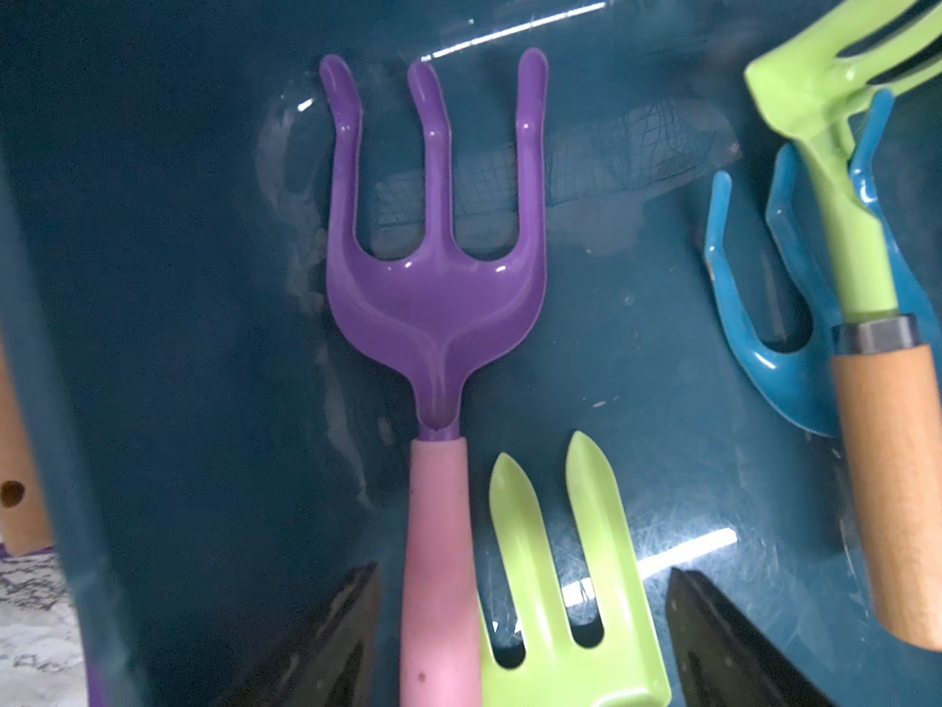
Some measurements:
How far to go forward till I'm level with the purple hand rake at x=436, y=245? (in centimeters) The purple hand rake at x=436, y=245 is 6.5 cm ahead.
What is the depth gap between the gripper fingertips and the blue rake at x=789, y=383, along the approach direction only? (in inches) It's 2.1 in.
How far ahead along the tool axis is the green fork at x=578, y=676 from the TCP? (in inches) The green fork at x=578, y=676: 0.4 in.
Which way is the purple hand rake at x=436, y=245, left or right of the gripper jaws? That's left.
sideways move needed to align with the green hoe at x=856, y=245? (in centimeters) I'd say 9.3 cm right.
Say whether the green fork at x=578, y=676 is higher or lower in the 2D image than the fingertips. The green fork at x=578, y=676 is lower in the 2D image.
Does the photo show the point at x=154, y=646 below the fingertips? Yes.
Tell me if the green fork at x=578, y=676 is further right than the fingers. Yes
